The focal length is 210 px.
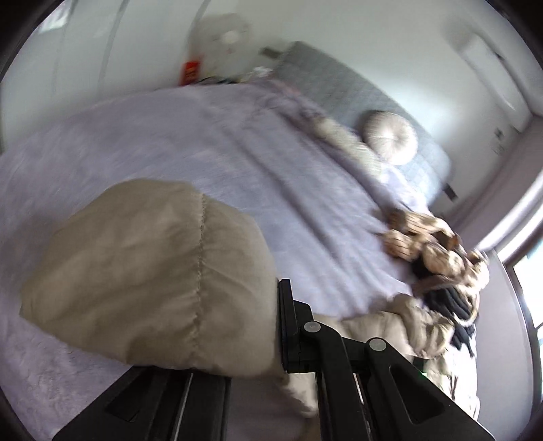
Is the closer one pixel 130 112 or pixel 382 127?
pixel 130 112

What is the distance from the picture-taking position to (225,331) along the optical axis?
63 mm

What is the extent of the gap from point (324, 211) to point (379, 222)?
0.991 ft

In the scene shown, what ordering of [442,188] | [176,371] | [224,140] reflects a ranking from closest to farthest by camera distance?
[176,371] < [224,140] < [442,188]

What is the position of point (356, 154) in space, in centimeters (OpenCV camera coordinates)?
(38.5, -35.0, 87.5)

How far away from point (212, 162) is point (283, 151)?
303 mm

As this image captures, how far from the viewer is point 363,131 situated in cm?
124.9

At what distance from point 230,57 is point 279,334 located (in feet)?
6.143

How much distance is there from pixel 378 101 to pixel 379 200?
919 mm

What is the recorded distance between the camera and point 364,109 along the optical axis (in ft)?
3.937

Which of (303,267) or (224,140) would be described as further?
(224,140)

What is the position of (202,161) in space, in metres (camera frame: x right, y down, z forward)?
(-0.157, -0.153, 0.431)

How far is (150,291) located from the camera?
0.062m

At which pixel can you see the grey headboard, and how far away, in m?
(346, 91), 1.177 m

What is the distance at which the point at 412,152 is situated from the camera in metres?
1.171

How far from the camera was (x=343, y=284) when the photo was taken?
39.0 cm

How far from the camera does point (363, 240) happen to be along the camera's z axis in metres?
0.541

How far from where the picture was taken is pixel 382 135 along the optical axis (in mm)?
1156
